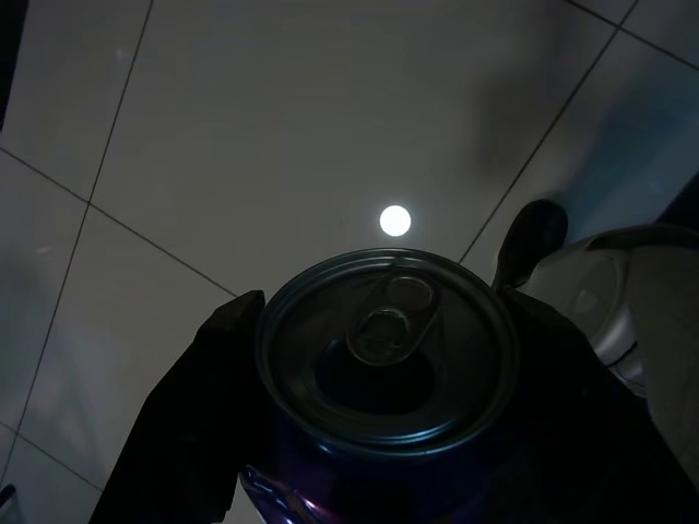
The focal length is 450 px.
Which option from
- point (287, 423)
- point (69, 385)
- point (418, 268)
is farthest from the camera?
point (69, 385)

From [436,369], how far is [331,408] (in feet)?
0.064

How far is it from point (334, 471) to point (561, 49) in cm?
57.3

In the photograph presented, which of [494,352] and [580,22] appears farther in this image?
[580,22]

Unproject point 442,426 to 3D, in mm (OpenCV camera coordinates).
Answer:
(14, 26, 68)

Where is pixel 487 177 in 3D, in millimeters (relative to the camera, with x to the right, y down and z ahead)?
(168, -104, 557)

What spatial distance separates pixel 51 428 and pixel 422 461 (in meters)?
1.024

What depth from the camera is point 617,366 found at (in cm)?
22.3

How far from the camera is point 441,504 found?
0.069 metres

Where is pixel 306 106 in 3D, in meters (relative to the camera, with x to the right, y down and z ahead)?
(-0.063, -0.206, 0.593)

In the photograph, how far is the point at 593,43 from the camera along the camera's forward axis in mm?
501

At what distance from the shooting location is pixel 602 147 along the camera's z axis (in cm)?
52.1

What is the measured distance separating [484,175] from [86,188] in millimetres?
624

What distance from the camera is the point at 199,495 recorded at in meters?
0.065

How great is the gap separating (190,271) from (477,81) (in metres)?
0.502

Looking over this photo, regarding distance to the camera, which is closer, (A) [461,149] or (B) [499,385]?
(B) [499,385]

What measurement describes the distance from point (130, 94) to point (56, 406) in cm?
60.2

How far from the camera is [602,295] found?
9.28 inches

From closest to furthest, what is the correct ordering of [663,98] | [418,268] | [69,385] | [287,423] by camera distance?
[287,423], [418,268], [663,98], [69,385]

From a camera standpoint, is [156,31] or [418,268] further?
[156,31]

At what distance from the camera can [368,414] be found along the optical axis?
70 millimetres

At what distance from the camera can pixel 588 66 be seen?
50.7 centimetres

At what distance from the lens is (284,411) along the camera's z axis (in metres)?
0.071
